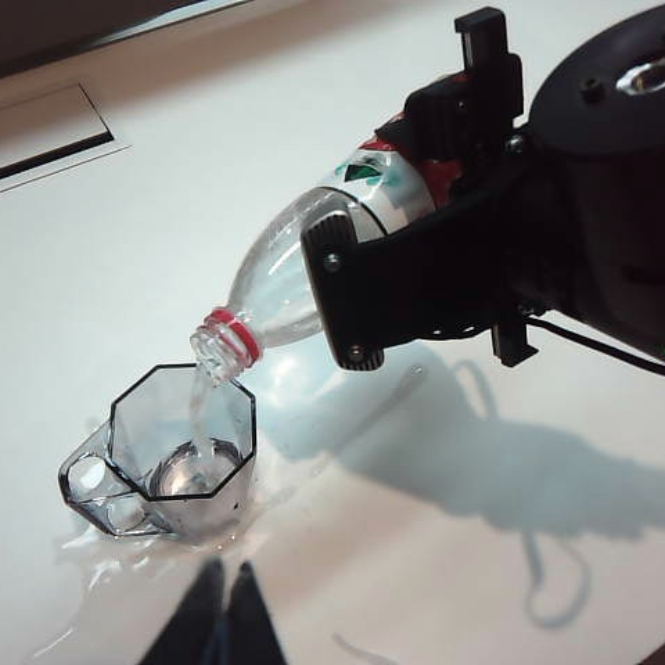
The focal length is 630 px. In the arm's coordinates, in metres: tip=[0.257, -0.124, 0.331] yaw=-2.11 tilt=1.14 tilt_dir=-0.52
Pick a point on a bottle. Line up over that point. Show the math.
Bottle: pixel (384, 190)
Where the gripper would land: below the image
Gap right in the image: about 0.045 m
Gap up in the image: about 0.191 m
Image right, in the arm's axes = (cos(yaw), sin(yaw)) = (cos(-2.11), sin(-2.11)) = (-0.513, -0.858)
Image up, in the arm's axes = (-sin(yaw), cos(yaw)) = (0.858, -0.513)
Move = gap right * image right + gap up * image up = 0.045 * (-0.513, -0.858) + 0.191 * (0.858, -0.513) = (0.141, -0.137) m
Target = tip + move = (0.257, -0.124) + (0.141, -0.137) = (0.398, -0.261) m
Length of the move = sqrt(0.141^2 + (-0.137)^2) = 0.197 m
Lined up before the move (within 0.02 m)? 0.197 >= 0.02, so no
